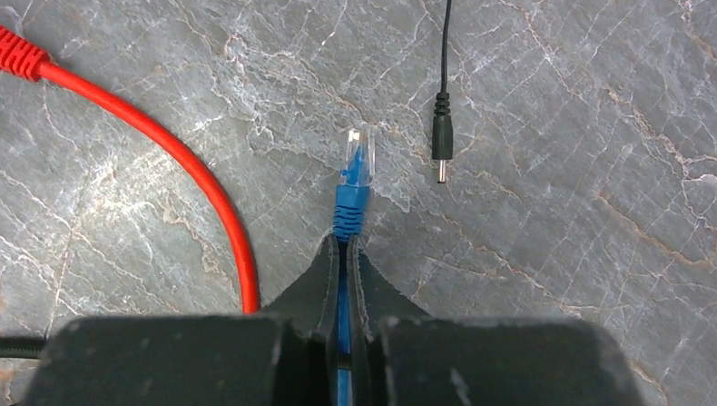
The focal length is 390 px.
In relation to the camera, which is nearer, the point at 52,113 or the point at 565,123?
the point at 52,113

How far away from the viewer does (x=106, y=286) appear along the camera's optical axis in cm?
14.4

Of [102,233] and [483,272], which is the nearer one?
[102,233]

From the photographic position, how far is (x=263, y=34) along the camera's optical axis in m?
0.150

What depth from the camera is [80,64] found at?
141 millimetres

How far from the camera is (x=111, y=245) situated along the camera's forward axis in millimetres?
144

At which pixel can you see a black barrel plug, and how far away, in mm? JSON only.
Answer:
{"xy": [442, 143], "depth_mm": 155}

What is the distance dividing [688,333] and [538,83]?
0.134 meters

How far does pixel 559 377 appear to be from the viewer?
0.104 ft

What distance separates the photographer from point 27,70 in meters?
0.132

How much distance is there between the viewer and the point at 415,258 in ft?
0.531

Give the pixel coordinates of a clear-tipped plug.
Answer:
[353, 175]

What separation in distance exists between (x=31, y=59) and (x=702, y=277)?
0.947 feet

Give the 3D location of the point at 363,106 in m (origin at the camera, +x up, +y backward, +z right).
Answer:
(0.039, -0.157, 0.002)

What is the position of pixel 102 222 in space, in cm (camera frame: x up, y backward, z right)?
(-0.7, -14.3, -9.6)

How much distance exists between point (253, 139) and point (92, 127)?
0.059m

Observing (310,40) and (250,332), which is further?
(310,40)

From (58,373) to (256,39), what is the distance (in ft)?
0.468

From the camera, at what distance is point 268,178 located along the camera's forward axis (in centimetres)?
15.2
